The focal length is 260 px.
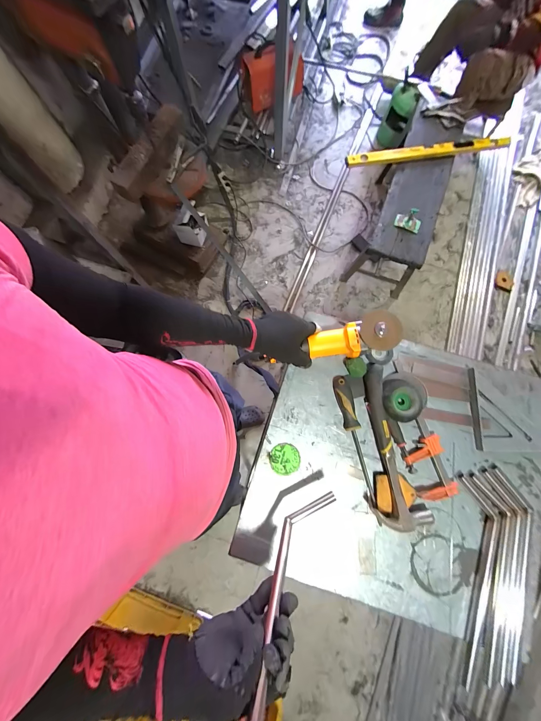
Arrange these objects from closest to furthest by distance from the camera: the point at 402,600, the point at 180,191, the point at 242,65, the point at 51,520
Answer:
the point at 51,520 < the point at 402,600 < the point at 180,191 < the point at 242,65

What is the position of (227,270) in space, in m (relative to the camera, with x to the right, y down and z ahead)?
(-0.266, -0.551, 1.589)

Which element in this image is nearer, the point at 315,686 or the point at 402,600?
the point at 402,600

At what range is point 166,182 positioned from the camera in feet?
3.59

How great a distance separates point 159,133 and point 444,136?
1446 mm

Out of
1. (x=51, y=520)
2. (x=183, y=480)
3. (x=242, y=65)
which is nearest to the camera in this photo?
(x=51, y=520)

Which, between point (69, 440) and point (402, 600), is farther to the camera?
point (402, 600)

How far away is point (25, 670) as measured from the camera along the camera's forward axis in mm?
165

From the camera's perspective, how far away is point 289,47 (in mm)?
1424

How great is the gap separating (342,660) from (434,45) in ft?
11.58

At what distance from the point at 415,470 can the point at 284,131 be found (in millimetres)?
2010

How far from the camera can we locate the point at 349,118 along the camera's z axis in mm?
1869

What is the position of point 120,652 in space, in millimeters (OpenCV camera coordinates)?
(-187, 364, 323)

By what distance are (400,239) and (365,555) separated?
48.85 inches

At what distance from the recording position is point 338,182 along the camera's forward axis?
5.813 ft

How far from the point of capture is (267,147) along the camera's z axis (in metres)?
1.67

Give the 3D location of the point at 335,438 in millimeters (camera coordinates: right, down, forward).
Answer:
(144, 172, 569)

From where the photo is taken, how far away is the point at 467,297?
5.301 feet

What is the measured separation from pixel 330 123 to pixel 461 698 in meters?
3.48

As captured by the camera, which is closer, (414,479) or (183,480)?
(183,480)

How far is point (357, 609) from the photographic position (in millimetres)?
1273

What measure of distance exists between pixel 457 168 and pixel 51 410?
257.6 centimetres

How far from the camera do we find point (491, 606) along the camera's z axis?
19.92 inches
